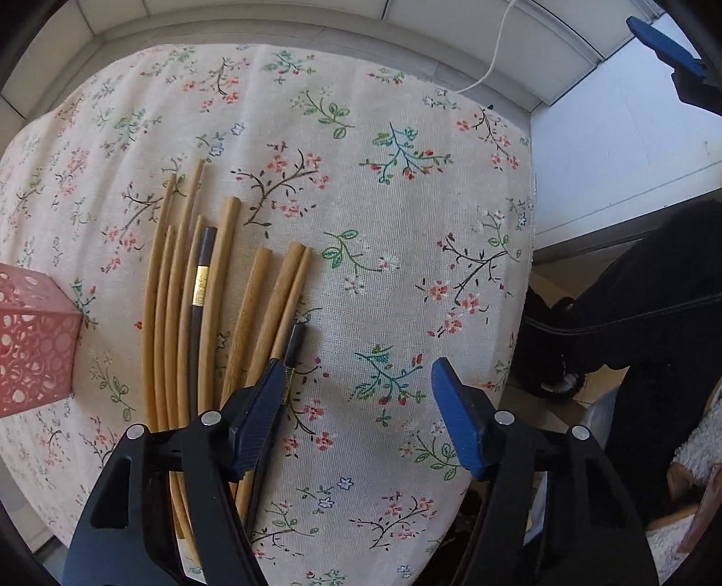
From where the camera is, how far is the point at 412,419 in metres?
0.14

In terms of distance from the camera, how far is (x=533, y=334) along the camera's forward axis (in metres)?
0.35

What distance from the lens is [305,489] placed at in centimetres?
12.7

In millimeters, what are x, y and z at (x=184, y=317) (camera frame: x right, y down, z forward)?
(-89, 11, 120)

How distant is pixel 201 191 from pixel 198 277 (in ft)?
0.17

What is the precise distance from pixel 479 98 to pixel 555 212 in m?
0.34

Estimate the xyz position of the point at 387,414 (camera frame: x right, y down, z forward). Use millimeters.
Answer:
(14, 63, 136)

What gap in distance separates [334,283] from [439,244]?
6.3 centimetres

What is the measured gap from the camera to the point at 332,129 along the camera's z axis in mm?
146

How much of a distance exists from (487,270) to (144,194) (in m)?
0.21

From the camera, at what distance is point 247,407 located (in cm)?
7.7

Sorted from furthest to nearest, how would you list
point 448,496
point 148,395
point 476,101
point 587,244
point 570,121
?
point 476,101
point 570,121
point 587,244
point 448,496
point 148,395

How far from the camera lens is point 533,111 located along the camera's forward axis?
498 millimetres

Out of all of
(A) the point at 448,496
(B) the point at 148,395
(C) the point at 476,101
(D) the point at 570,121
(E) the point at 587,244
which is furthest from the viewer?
(C) the point at 476,101

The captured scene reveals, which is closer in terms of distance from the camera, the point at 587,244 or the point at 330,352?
the point at 330,352

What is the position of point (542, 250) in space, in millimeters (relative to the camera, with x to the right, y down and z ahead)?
(313, -76, 405)

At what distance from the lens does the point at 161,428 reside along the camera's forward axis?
0.11 meters

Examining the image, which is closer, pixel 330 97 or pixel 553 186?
pixel 330 97

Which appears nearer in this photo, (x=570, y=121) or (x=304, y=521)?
(x=304, y=521)

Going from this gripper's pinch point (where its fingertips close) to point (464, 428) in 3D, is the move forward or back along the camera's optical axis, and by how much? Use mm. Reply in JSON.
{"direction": "back", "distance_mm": 55}

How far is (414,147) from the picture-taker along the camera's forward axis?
0.15 m

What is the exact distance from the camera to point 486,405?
0.08 m

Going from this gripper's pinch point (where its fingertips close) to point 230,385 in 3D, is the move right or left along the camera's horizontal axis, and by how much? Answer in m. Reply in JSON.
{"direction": "left", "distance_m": 0.065}

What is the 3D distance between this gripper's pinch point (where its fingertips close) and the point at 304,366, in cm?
2.8

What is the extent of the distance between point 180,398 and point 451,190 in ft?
0.63

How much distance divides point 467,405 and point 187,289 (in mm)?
135

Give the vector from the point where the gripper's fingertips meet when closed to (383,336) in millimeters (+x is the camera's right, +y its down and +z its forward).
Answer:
(11, -14, 9)
